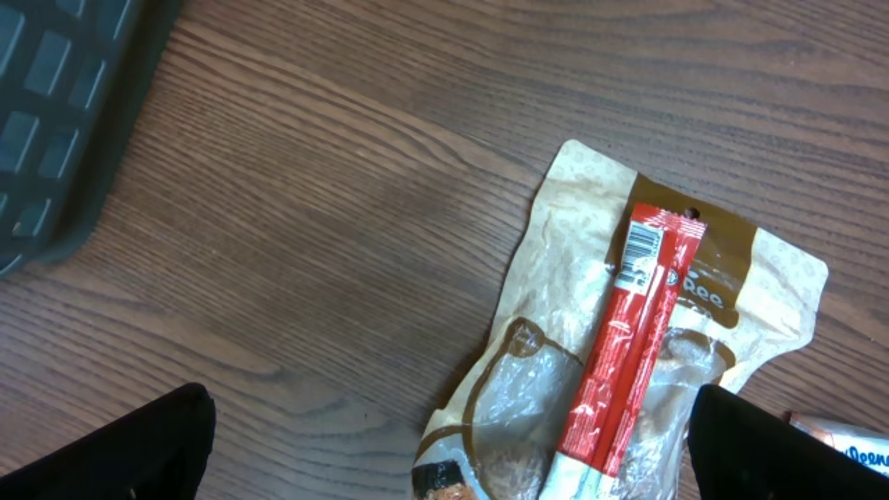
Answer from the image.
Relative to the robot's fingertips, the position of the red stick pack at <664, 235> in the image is higher.
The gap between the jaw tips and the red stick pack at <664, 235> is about 161 mm.
